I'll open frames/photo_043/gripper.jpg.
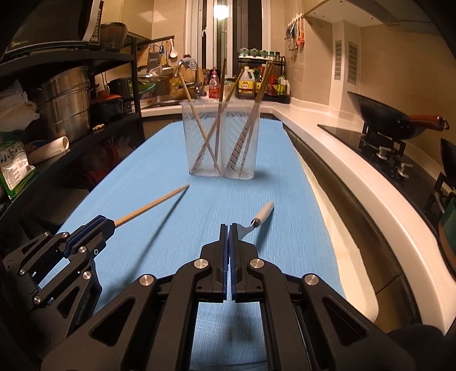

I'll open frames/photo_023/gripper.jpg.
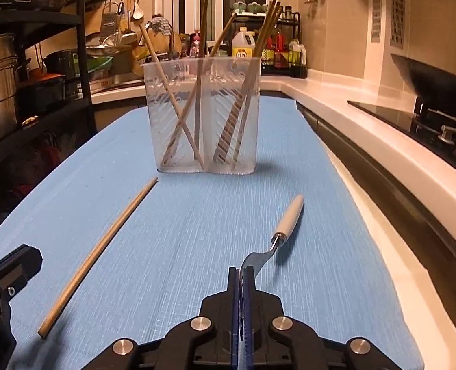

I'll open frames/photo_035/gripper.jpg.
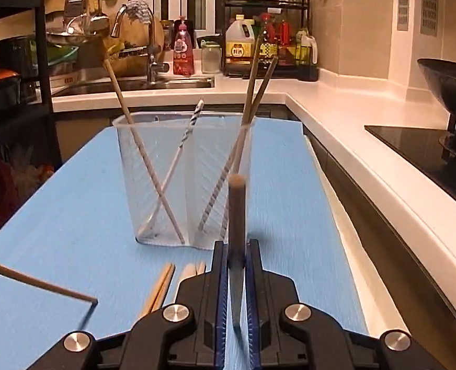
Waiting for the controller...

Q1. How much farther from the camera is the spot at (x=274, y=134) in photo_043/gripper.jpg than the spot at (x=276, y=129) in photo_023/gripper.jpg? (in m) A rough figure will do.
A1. 0.10 m

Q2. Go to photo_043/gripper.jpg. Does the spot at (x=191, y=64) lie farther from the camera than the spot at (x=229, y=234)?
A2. yep

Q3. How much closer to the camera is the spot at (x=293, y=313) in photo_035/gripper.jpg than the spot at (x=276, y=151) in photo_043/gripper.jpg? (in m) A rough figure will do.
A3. 0.41 m

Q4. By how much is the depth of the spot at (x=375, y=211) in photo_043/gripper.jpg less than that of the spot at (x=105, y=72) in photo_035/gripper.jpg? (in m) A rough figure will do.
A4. 1.25 m

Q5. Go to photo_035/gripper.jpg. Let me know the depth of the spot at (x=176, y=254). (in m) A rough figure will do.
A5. 0.37 m

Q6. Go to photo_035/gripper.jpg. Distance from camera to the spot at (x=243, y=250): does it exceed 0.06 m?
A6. yep

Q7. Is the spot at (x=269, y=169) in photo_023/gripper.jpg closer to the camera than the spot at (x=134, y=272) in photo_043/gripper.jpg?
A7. nope

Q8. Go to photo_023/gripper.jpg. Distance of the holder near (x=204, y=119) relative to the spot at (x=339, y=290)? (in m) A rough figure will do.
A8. 0.25 m

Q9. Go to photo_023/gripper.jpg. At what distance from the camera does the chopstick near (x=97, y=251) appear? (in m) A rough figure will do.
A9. 0.21 m

